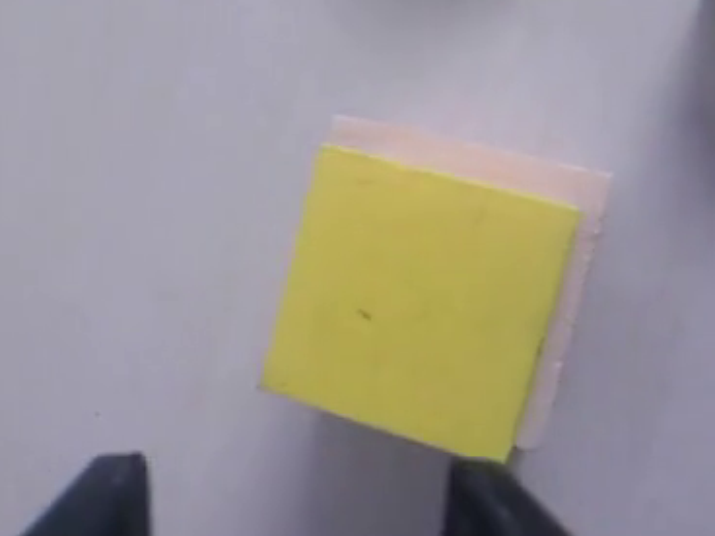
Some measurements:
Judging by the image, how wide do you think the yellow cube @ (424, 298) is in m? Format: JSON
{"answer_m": 0.057}

